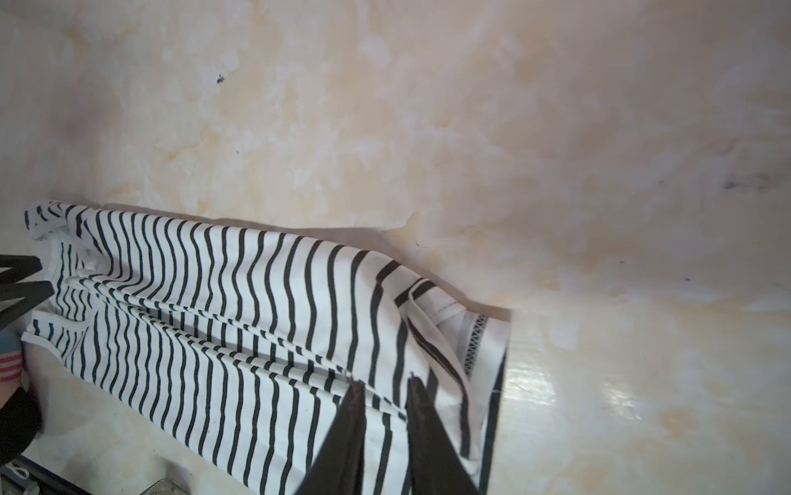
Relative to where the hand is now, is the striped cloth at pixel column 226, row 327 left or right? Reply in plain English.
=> Should be left.
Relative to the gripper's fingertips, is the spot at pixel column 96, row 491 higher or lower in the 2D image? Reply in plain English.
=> In the 2D image, the spot at pixel column 96, row 491 appears lower than the gripper's fingertips.
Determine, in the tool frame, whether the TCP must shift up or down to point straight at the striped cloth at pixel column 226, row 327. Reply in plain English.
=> Shift down.
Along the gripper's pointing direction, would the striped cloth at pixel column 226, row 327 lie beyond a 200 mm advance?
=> No
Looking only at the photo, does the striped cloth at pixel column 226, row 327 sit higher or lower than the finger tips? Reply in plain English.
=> In the photo, the striped cloth at pixel column 226, row 327 appears higher than the finger tips.
